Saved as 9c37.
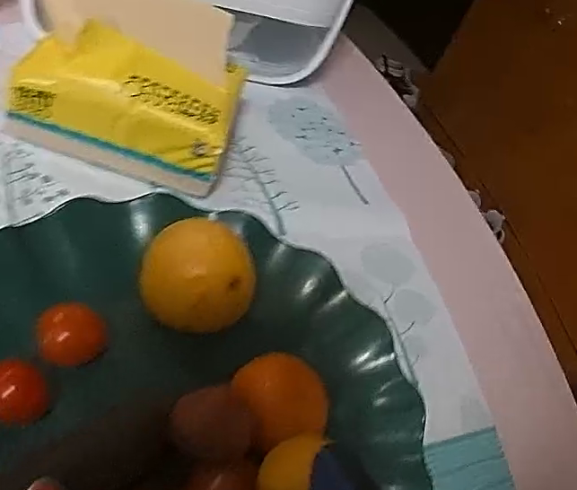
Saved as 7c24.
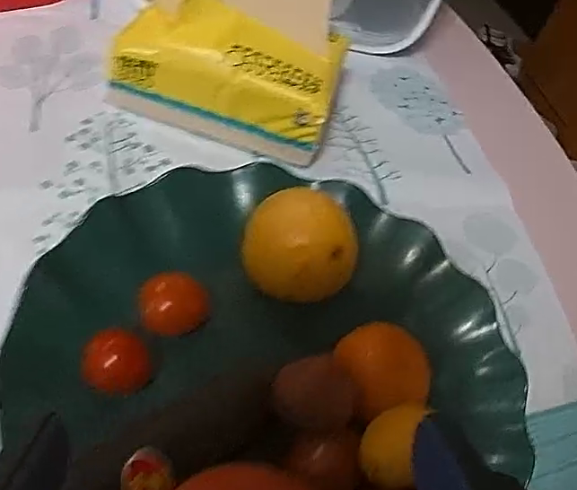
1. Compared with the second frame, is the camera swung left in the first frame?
no
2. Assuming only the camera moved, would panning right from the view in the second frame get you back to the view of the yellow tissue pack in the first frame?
yes
